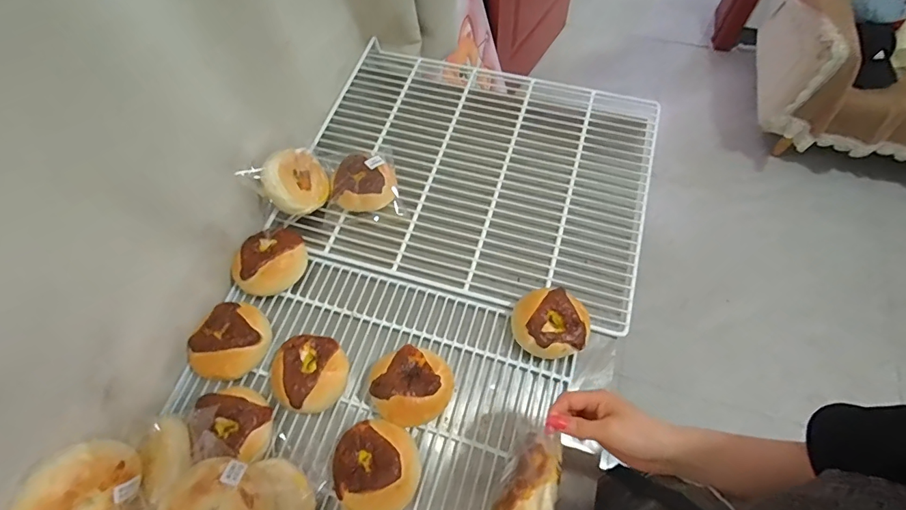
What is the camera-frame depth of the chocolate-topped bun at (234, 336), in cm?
64.0
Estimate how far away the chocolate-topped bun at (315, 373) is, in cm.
61.8
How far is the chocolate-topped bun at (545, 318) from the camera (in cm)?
64.1
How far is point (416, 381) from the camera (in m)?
0.576
